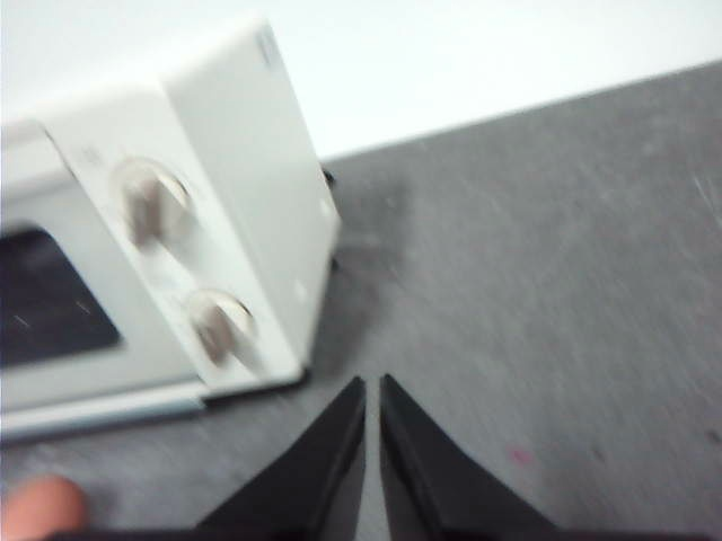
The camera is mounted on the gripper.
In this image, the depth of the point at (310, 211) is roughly 38.4 cm.
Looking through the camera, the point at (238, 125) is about 28.8 cm away.
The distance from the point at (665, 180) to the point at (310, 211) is 29.9 cm.
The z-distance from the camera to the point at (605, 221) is 40.5 cm.
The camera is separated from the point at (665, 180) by 43.2 cm.
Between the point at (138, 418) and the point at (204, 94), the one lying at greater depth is the point at (138, 418).
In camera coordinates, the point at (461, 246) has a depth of 43.4 cm.
